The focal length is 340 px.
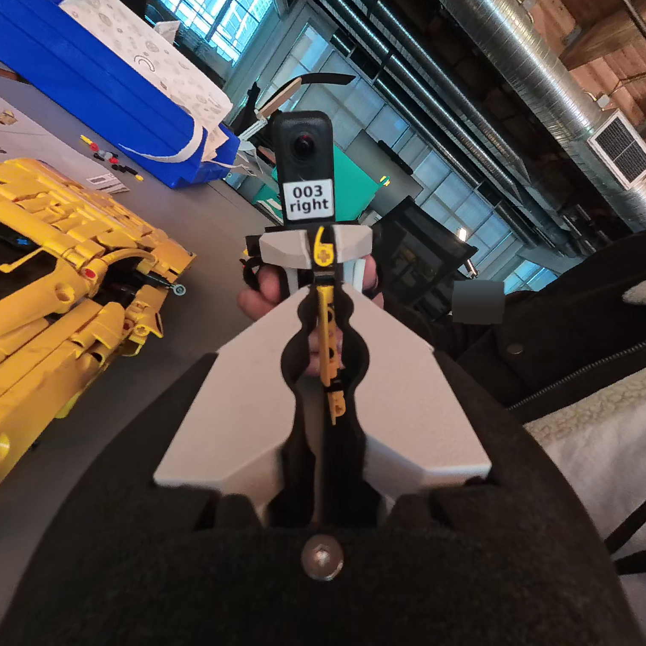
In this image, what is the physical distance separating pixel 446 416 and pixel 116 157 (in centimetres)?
52.8

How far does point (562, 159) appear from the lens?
173.78 inches

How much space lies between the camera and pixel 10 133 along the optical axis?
329 mm

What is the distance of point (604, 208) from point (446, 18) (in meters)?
3.15

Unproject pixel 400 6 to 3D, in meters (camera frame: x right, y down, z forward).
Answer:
(1.029, -4.155, 4.442)

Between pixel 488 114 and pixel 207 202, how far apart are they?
5507 millimetres

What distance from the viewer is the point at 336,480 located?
24.7 cm

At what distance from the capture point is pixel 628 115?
3472 millimetres

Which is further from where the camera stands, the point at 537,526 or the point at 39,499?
the point at 39,499

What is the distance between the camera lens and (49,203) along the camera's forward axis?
0.17 metres

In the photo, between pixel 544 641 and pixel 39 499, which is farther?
pixel 39 499

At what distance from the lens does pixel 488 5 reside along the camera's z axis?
2759mm

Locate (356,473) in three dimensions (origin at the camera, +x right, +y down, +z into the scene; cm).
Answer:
(2.5, 11.2, 25.5)

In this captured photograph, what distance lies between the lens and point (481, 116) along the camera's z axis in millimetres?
4589

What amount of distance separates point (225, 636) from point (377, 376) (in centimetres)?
5.7

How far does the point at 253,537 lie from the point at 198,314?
11.11 inches

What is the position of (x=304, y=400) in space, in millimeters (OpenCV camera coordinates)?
(-16, 73, 321)

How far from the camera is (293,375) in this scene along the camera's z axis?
0.10 metres

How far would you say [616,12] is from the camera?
284.6 centimetres

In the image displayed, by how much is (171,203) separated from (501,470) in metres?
0.50
